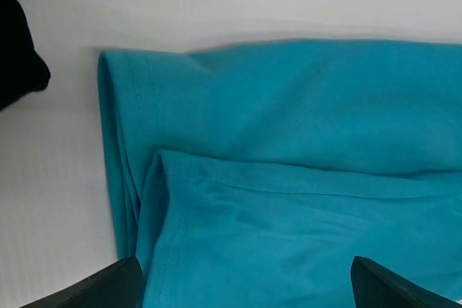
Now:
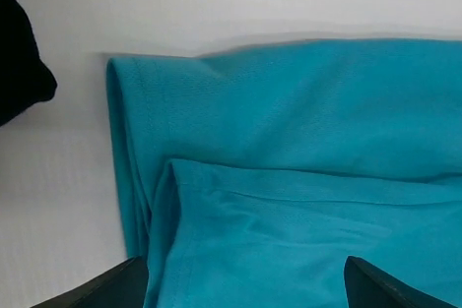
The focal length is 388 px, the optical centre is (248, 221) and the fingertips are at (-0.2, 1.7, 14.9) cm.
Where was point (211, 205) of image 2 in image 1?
[198, 195]
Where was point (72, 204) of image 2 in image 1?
[63, 191]
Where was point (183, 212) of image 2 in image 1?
[171, 201]
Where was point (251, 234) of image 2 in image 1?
[237, 225]
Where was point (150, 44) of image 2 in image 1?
[141, 39]
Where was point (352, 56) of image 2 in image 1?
[336, 56]
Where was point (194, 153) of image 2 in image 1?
[182, 144]
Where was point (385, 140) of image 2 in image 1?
[367, 136]
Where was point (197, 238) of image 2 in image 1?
[185, 227]
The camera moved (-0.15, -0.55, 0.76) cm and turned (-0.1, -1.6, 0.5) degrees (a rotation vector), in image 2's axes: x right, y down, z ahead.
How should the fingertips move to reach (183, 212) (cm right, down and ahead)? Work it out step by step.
Match in image 1: (171, 201)
Lens distortion: small
Corrected for the turn = (171, 201) rotated by (0.1, 1.6, -0.5) degrees = (182, 201)
Disparity in y = 201 - 212 = -11 px
Pixels from centre = 201 - 221 = -20 px
Depth = (focal length × move down - pixels from centre × move ahead) / disparity = (388 × (-0.55) - (-20) × 0.76) / (-11) = (-213.4 - (-15.2)) / (-11) = -198.2 / (-11) = 18.0 cm
Right of the camera = (x - centre x) × depth / focal length = (183 - 248) × 18.0 / 388 = -3.0 cm
Down from the camera = (y - centre y) × depth / focal length = (212 - 221) × 18.0 / 388 = -0.4 cm
From the fingertips = (right, down, depth) - fingertips = (-3.0, -0.4, 18.0) - (-0.2, 1.7, 14.9) = (-2.8, -2.1, 3.1) cm
Between the fingers? no
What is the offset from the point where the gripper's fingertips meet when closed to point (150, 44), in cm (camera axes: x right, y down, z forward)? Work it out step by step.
Match in image 1: (141, 39)
Lens distortion: small
Corrected for the turn = (141, 39) rotated by (0.1, 1.6, -0.5) degrees = (151, 40)
Disparity in y = 40 - 44 = -4 px, too small to triangulate
Estimated depth ≈ 17.9 cm
Right of the camera ≈ -4.6 cm
Down from the camera ≈ -8.3 cm
From the fingertips = (right, down, depth) - fingertips = (-4.6, -8.3, 17.9) - (-0.2, 1.7, 14.9) = (-4.4, -10.0, 3.0) cm
Between the fingers? no
